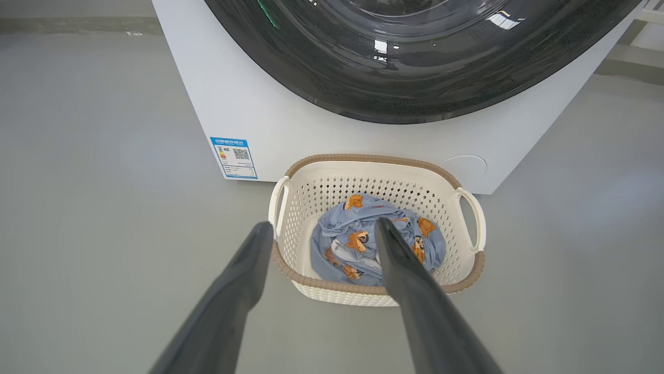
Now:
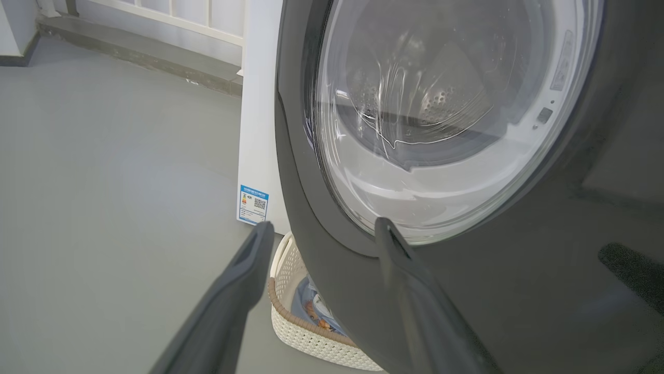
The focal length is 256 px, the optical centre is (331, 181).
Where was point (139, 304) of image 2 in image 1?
[145, 297]
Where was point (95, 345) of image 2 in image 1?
[112, 352]
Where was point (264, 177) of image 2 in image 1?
[231, 121]
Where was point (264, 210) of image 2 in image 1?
[249, 159]
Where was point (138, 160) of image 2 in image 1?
[99, 141]
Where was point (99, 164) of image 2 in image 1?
[58, 159]
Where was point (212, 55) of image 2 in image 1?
out of view
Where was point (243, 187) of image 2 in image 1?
[214, 139]
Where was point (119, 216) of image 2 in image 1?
[96, 210]
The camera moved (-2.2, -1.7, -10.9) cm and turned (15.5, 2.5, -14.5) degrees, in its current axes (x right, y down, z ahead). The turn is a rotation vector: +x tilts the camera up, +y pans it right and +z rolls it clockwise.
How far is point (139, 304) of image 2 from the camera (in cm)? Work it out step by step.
In image 1: (145, 297)
Lens distortion: small
Without the rotation = (145, 297) rotated by (-15.5, -2.5, 14.5) degrees = (58, 334)
Parallax in x = 58 − 139 = -81 px
Pixels from centre = 58 − 331 = -273 px
Depth = (focal length × move right − pixels from centre × move ahead) ÷ parallax = (256 × (-2.2) − (-273) × (-10.9)) ÷ (-81) = (-563.2 − 2975.7) ÷ (-81) = -3538.9 ÷ (-81) = 43.7 cm
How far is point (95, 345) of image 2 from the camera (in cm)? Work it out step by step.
In image 1: (112, 352)
Lens distortion: too large to triangulate
Estimated depth ≈ 37.8 cm
